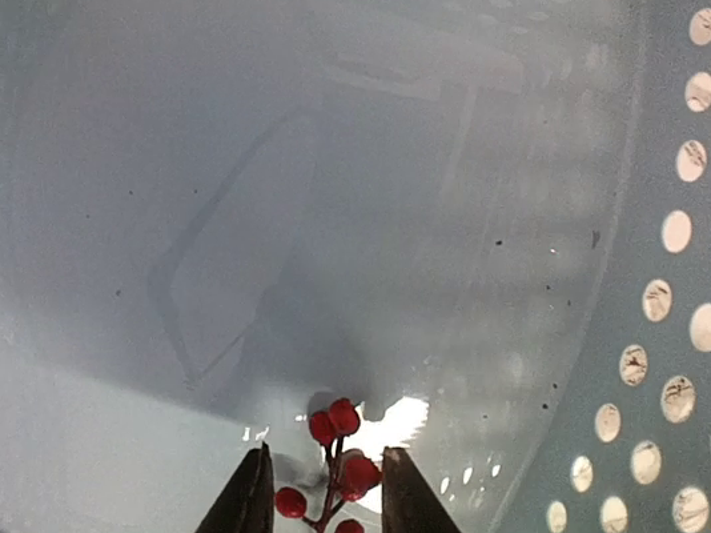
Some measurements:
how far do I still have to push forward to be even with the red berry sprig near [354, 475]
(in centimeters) 0.7 cm
